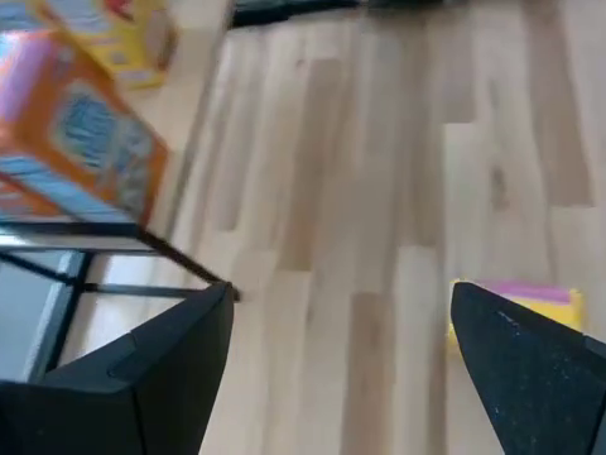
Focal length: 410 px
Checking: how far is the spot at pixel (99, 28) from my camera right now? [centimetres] ~31.6 cm
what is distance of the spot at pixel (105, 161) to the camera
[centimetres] ~26.7 cm
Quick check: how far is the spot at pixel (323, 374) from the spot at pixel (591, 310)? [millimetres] ~239 mm
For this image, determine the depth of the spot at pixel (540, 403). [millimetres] ~70 mm
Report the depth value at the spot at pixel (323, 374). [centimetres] ~37.8 cm
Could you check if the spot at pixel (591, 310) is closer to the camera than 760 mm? Yes
